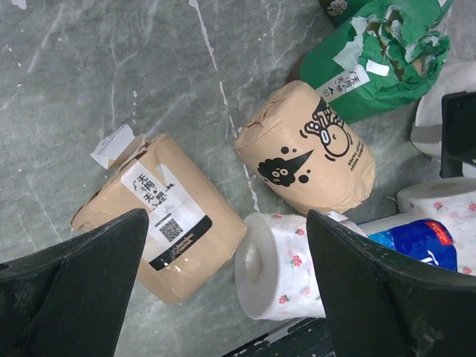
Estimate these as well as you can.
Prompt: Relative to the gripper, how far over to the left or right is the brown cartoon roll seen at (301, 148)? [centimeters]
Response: right by 5.8

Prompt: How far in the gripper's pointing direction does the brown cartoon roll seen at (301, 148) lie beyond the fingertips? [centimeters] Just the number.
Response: 12.1

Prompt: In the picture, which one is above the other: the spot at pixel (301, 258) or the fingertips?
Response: the fingertips

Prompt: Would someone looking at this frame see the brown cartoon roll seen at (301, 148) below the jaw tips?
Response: no

